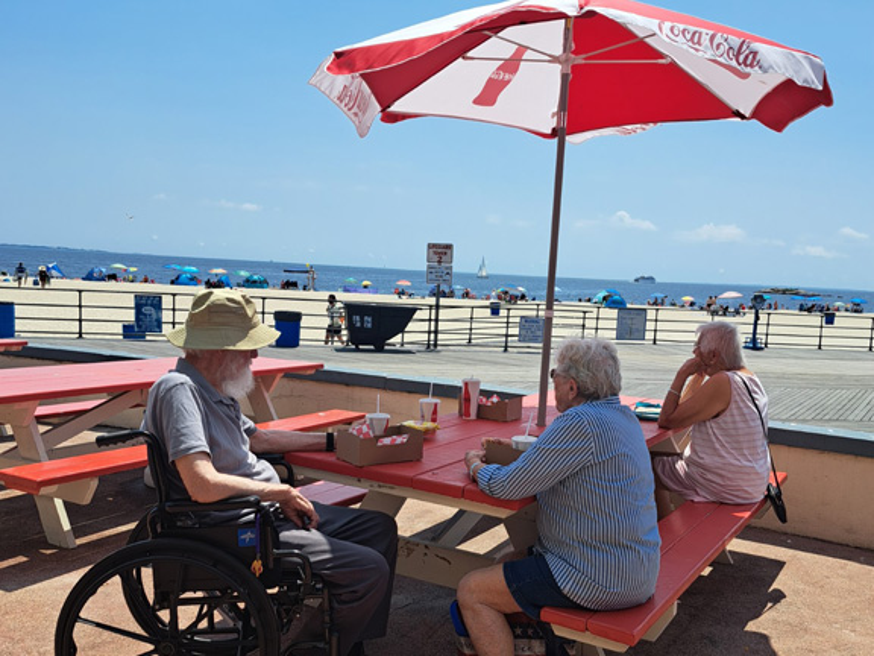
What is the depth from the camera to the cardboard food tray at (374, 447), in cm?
321.1
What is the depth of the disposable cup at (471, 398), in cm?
431.2
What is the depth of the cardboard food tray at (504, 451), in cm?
307.0
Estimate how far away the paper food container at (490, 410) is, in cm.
429.7
